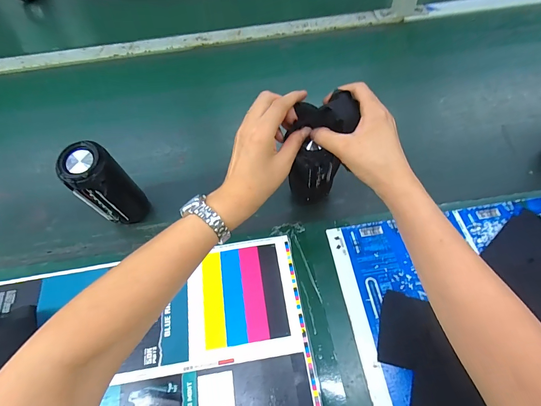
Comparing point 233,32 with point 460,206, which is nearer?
point 460,206

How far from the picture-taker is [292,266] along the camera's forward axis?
17.31 inches

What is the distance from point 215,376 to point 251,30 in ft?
2.279

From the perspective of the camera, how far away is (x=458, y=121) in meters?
0.594

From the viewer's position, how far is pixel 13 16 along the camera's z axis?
1.040 metres

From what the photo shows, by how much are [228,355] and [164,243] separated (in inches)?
6.99

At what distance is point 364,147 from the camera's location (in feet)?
1.050

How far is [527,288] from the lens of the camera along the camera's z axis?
0.392 metres

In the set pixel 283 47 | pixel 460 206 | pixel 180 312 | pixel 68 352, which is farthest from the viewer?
pixel 283 47

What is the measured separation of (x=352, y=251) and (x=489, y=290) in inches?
7.35

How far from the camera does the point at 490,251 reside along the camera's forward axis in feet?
1.432

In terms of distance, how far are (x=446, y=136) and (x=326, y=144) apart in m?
0.390

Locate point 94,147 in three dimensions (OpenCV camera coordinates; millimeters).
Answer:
(-218, -69, 391)

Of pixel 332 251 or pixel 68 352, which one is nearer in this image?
pixel 68 352

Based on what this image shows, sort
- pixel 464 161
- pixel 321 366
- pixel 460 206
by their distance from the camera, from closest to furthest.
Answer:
pixel 321 366 → pixel 460 206 → pixel 464 161

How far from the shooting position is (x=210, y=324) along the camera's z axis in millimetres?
407

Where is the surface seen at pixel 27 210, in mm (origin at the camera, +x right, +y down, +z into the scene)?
(-402, 12, 523)

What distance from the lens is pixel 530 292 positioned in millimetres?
388

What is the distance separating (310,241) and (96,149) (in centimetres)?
30.6

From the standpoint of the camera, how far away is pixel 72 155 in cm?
38.7

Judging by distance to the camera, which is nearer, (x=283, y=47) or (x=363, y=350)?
(x=363, y=350)

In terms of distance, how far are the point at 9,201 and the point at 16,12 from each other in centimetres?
88.2

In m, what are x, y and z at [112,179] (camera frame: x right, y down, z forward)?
(-0.216, -0.033, 0.434)
